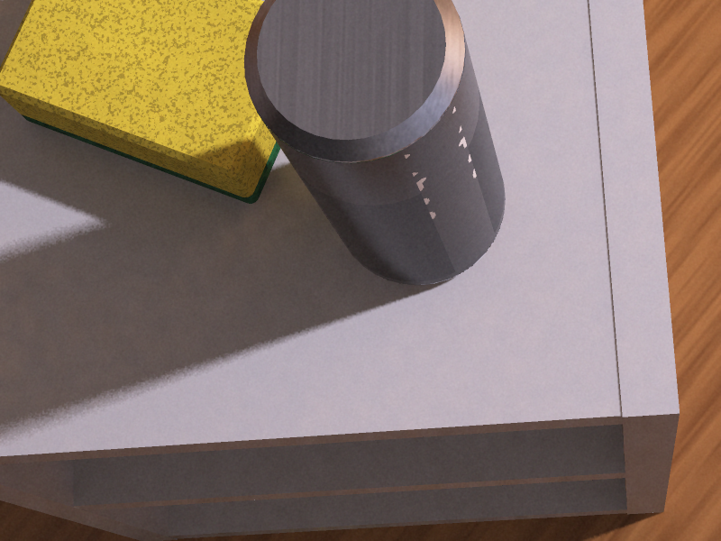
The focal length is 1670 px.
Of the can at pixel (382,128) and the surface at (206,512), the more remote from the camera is the surface at (206,512).
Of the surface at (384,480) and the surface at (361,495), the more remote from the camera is the surface at (361,495).
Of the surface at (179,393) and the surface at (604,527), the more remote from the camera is the surface at (604,527).
